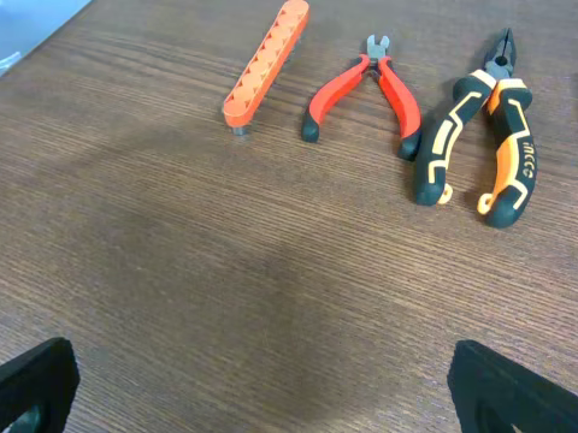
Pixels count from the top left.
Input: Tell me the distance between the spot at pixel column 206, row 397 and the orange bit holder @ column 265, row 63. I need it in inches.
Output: 7.9
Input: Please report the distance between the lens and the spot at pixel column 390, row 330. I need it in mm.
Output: 186
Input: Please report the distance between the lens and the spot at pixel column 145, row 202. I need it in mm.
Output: 222
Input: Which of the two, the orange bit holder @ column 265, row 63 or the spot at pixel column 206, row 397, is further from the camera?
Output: orange bit holder @ column 265, row 63
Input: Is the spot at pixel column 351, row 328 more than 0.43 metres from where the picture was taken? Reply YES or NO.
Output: NO
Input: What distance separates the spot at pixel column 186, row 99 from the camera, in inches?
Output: 10.5
